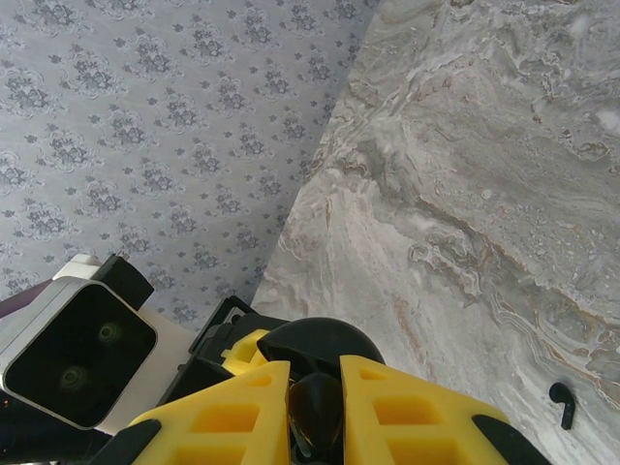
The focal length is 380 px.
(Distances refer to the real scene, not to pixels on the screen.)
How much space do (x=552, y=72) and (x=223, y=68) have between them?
0.47 m

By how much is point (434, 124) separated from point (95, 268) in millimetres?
419

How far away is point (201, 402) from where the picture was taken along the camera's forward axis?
7.0 centimetres

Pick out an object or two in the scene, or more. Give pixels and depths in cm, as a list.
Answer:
- black earbud (561, 394): 28.1 cm

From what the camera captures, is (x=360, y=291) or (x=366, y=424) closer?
(x=366, y=424)

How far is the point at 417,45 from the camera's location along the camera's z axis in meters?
0.53

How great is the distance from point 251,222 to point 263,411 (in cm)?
67.9

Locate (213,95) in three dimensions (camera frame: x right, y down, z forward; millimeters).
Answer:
(-162, -228, 624)

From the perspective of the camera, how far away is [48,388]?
0.405ft

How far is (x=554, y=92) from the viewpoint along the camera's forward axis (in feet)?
1.16

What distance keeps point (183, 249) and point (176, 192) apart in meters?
0.11

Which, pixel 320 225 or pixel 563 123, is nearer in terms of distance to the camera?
pixel 563 123

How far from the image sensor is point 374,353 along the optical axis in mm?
99

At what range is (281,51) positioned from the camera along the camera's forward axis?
0.65 meters

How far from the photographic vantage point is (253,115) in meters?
0.67

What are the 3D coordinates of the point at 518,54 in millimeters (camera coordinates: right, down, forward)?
(218, -188, 394)

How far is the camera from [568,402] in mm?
279

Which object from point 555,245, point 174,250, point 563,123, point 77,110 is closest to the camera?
point 555,245
